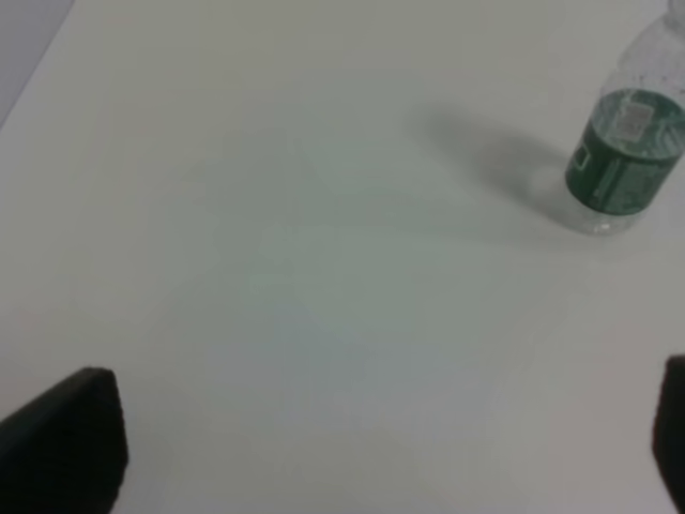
Question: Which has the lower depth value, the surface at (x=436, y=217) or the surface at (x=612, y=464)? Format: JSON
Answer: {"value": "surface at (x=612, y=464)"}

Question: Which has the lower depth value, the surface at (x=648, y=354) or the surface at (x=495, y=164)? Format: JSON
Answer: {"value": "surface at (x=648, y=354)"}

Question: Which has the lower depth value, the surface at (x=576, y=208) or the surface at (x=276, y=477)? Format: JSON
Answer: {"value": "surface at (x=276, y=477)"}

Question: distance from the surface at (x=612, y=464) to the surface at (x=436, y=217) in centimeters? Format: JSON
Answer: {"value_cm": 16.9}

Question: What's the depth of the surface at (x=292, y=439) in this frame in centimeters? Format: JSON
Answer: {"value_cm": 31.1}

Question: Roughly how far is the surface at (x=576, y=208) from the surface at (x=648, y=354) in the actual scene in centimeters? Format: JSON
Answer: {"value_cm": 9.7}

Question: The surface at (x=292, y=439) to the surface at (x=276, y=477), how far in centimeters? Format: JSON
Answer: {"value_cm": 1.9}

